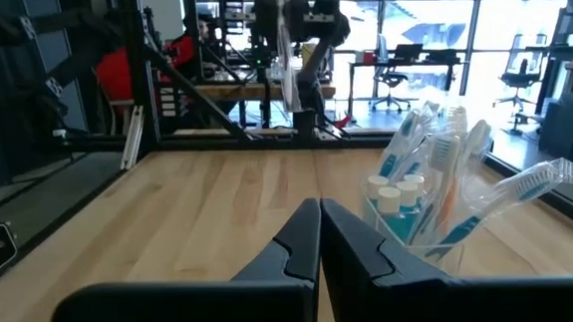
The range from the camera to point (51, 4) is 2.835 meters.
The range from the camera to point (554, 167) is 0.205 meters.
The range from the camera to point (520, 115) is 3.541 meters.
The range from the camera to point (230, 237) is 0.423 meters.
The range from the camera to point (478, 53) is 3.944 meters.
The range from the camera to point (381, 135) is 0.779 meters.
